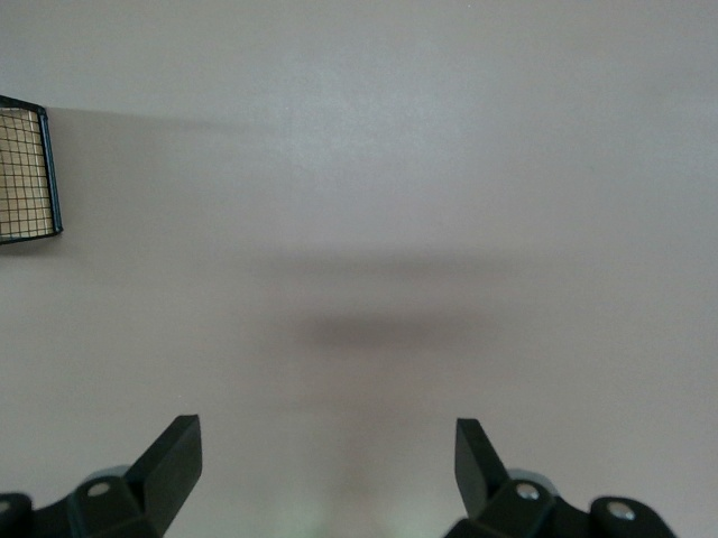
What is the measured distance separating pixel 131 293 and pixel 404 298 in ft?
1.18

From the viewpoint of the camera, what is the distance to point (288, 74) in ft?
1.68

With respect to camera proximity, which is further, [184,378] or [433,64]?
[184,378]

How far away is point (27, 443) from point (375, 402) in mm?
499

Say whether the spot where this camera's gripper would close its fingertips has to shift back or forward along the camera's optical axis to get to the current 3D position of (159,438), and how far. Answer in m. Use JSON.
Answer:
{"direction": "back", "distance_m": 0.031}

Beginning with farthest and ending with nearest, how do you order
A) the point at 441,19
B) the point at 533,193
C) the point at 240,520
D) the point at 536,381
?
the point at 240,520, the point at 536,381, the point at 533,193, the point at 441,19

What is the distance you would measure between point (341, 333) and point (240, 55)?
363mm

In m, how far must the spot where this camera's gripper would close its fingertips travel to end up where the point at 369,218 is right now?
0.40

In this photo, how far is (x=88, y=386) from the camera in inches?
23.45

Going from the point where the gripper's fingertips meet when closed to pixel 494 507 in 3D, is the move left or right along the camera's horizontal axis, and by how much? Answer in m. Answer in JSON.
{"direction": "right", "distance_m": 0.042}

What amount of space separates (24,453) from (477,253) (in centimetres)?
69.4

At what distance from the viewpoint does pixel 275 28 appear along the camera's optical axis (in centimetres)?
50.3

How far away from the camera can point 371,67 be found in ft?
1.68

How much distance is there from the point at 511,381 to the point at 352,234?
0.961 ft

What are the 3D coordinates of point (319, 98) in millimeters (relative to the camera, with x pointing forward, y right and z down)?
(518, -51, -207)

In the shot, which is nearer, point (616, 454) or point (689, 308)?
point (689, 308)

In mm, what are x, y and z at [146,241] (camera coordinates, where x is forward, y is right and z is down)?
(555, -277, -38)

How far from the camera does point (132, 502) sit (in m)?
0.11

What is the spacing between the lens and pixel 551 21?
1.633ft

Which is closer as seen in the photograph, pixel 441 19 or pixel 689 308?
pixel 441 19

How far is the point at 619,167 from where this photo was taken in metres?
0.53

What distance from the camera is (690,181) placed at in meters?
0.53

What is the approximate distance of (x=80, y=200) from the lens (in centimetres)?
54.5

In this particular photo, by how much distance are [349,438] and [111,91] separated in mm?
542

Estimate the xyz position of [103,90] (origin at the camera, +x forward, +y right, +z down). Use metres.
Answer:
(0.518, -0.311, -0.218)

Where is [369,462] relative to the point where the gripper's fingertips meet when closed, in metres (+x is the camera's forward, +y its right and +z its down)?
(0.450, 0.022, 0.213)

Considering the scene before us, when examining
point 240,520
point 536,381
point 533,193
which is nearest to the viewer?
point 533,193
